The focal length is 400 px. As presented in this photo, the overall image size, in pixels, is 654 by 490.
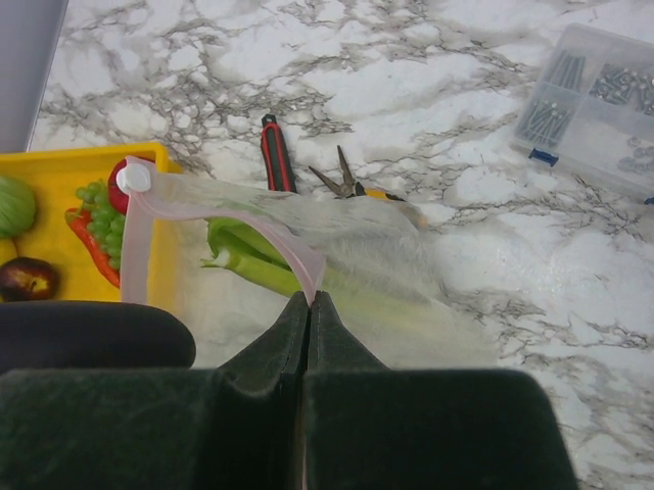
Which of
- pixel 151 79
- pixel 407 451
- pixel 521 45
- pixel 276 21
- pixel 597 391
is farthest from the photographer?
pixel 151 79

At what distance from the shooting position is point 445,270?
461 mm

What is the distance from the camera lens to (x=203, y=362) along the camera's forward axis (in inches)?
21.05

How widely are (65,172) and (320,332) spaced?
2.215 feet

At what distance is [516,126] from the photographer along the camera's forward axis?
1.382 feet

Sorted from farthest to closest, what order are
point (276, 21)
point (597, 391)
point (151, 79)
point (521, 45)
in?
point (151, 79)
point (276, 21)
point (521, 45)
point (597, 391)

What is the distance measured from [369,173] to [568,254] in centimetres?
24.1

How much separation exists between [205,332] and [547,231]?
437 mm

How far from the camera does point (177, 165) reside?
56.5 cm

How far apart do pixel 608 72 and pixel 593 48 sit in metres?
0.030

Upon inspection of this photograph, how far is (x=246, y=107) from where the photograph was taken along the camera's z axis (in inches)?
21.83

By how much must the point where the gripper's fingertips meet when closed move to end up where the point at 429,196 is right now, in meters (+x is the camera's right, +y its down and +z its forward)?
(0.124, -0.080, 0.325)

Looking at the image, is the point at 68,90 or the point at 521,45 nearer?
the point at 521,45

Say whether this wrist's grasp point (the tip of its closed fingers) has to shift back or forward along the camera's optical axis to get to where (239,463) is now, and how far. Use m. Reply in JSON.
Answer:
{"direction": "back", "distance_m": 0.106}

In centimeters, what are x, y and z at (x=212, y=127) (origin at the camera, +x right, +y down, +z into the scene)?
(-16.7, -17.1, 56.8)

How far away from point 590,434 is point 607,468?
1.33 inches

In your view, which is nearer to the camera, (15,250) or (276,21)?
(276,21)

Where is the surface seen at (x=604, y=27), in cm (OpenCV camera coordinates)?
(30.4, -24.4, 43.9)

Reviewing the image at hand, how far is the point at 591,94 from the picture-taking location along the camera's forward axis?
406 mm

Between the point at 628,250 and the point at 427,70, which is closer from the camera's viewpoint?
the point at 628,250

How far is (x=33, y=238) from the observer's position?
636mm

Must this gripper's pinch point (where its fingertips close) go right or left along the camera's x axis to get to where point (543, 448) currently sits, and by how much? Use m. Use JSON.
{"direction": "right", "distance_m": 0.022}

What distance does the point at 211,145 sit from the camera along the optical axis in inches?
22.22

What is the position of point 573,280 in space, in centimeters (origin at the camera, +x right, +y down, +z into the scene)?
(26.0, 3.5, 42.3)

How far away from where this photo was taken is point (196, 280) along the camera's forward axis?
54.9 centimetres

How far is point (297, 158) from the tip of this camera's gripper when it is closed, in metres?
0.401

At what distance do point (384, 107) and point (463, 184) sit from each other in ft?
0.452
